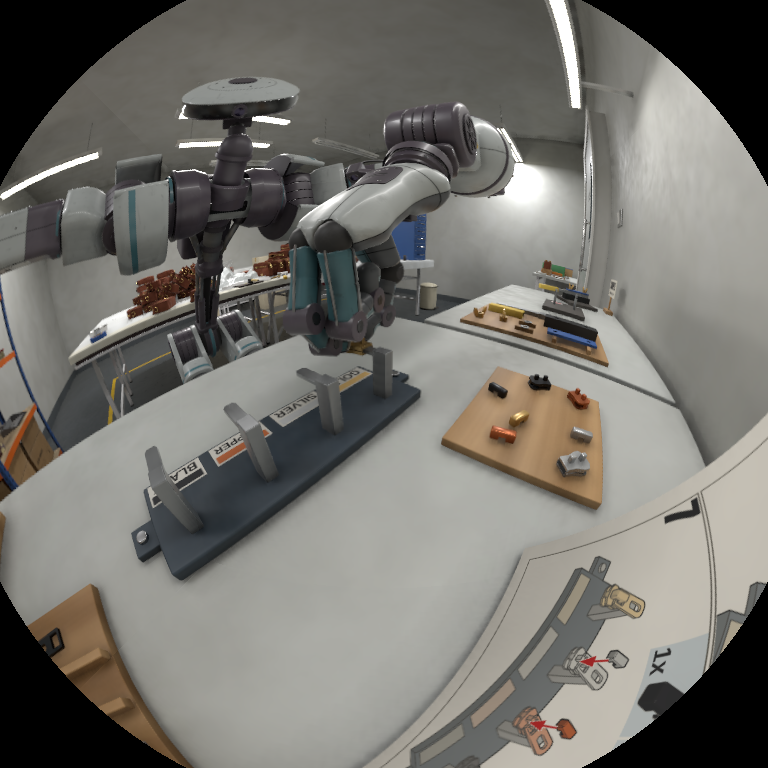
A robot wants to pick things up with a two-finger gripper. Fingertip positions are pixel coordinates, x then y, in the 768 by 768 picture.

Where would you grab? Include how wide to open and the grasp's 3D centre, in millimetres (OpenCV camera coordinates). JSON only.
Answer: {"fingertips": [[163, 524], [206, 497]], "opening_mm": 33, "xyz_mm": [-111, 71, 103]}

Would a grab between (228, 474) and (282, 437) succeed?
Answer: Yes

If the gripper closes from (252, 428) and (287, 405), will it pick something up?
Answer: No

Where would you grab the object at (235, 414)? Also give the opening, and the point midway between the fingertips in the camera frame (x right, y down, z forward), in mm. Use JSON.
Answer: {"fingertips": [[232, 463], [273, 438]], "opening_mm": 33, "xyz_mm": [-84, 43, 149]}

